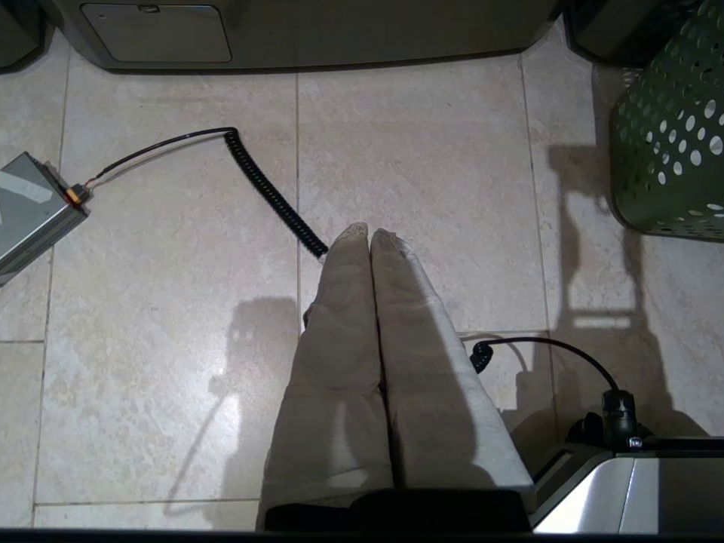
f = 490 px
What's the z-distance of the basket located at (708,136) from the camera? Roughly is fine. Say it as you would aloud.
fifty-two centimetres
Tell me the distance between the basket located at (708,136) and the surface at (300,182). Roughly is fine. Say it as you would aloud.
forty-six centimetres
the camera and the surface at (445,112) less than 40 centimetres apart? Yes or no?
no
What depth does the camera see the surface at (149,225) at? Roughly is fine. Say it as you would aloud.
sixty-five centimetres
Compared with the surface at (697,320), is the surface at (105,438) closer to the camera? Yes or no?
yes
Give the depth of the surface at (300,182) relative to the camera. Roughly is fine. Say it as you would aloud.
sixty-eight centimetres
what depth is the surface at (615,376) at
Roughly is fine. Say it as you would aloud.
sixty-seven centimetres
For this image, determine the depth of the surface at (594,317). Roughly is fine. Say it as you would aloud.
sixty-eight centimetres
